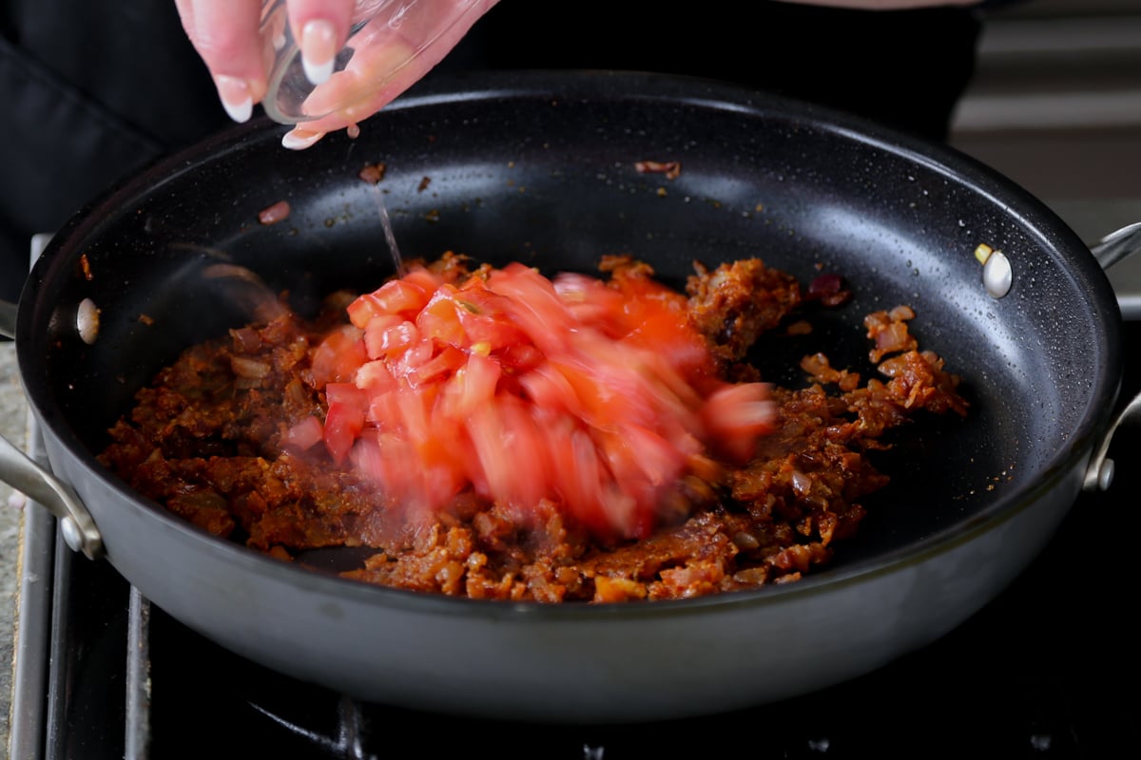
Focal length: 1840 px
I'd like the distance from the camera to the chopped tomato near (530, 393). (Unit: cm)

About 49.5 cm

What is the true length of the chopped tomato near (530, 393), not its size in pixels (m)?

About 0.125 m

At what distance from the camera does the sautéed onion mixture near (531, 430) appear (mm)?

About 487 mm

